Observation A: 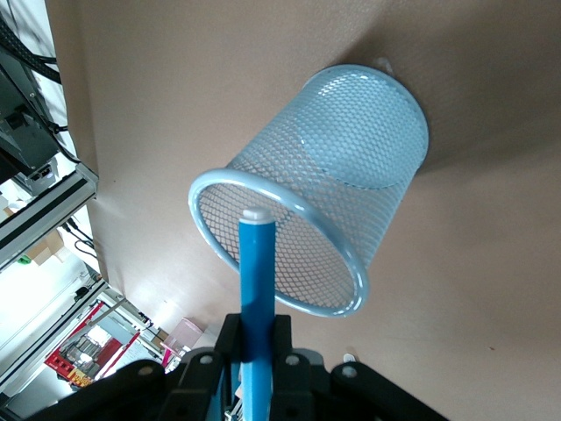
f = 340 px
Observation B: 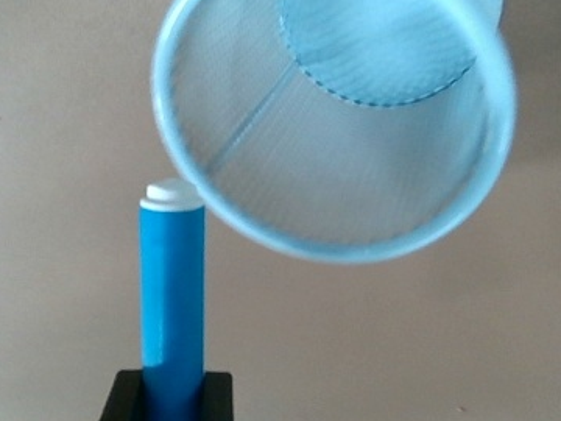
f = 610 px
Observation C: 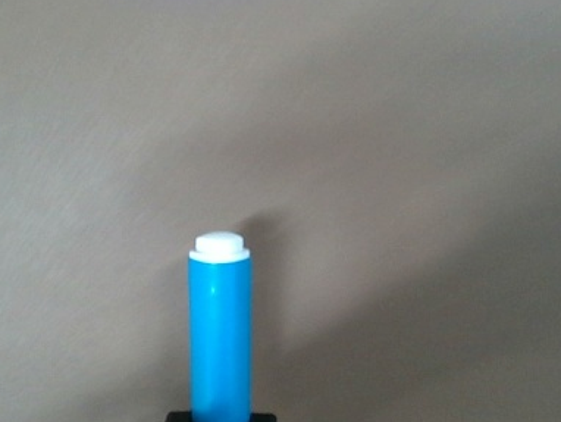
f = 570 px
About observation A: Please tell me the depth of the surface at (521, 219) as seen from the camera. It's 17.8 cm away.
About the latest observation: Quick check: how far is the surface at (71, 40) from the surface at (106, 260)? They're about 6.6 cm apart.
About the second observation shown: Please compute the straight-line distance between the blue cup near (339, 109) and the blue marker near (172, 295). I'd say 12.6 cm.
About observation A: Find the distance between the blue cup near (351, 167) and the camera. Maybe 13.3 cm.
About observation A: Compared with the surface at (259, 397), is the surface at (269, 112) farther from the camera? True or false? True.
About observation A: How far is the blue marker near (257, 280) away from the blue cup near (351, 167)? Estimated: 5.8 cm.
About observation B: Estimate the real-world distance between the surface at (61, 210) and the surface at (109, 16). Roughly 13.4 cm in a straight line.
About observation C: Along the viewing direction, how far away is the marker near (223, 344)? Close to 13.7 cm.
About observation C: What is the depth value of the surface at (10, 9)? Roughly 16.6 cm.
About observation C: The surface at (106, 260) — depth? The camera is 17.3 cm from the surface at (106, 260).
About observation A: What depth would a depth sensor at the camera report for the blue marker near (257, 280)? Maybe 13.5 cm.
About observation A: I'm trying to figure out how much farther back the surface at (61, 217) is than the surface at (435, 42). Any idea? Approximately 37.9 cm.
